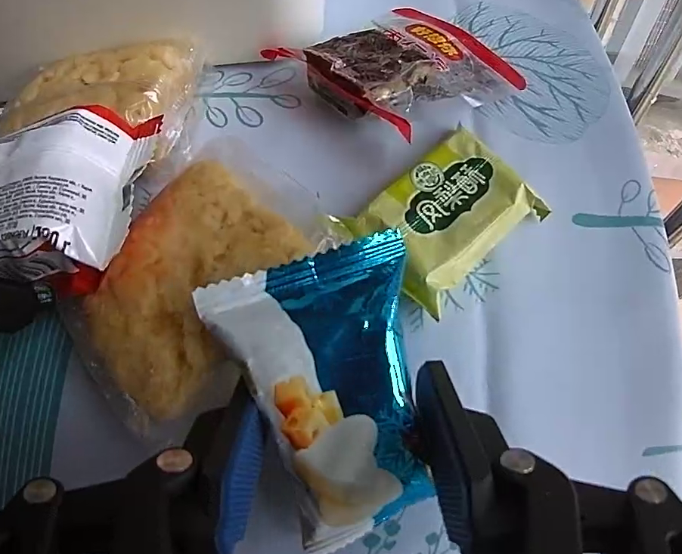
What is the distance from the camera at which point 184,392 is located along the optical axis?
11.5cm

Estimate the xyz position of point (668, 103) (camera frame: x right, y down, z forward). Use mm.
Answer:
(880, -451, 946)

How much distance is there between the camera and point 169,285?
0.121 metres

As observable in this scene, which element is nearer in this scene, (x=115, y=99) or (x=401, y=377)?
(x=401, y=377)

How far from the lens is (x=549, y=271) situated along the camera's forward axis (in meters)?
0.150

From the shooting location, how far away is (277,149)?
174 mm

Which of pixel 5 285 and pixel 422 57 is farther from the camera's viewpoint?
pixel 422 57

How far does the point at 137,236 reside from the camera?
0.126m

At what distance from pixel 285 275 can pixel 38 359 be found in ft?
0.370

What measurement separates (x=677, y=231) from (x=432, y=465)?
28.9cm

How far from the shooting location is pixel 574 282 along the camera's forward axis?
0.148m

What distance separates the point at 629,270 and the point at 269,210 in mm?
130

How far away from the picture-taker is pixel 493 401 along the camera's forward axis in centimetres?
13.5

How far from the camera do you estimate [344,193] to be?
0.541 ft

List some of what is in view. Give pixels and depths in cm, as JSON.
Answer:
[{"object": "blue packet", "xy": [343, 337], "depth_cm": 10.3}]

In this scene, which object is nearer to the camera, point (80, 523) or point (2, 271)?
point (80, 523)

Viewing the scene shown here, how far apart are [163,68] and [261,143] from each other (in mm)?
50

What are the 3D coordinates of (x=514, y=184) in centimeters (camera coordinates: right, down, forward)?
(5.8, -3.0, 14.4)
